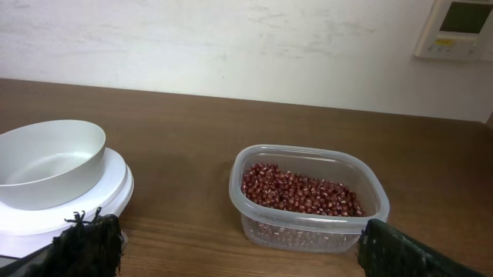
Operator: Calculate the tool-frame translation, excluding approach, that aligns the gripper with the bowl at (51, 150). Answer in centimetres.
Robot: 24.4 left; 7.3 down
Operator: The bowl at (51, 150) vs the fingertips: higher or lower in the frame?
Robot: higher
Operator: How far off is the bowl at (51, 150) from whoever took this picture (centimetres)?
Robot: 31.3
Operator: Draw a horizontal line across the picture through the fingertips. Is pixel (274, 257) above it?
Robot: no
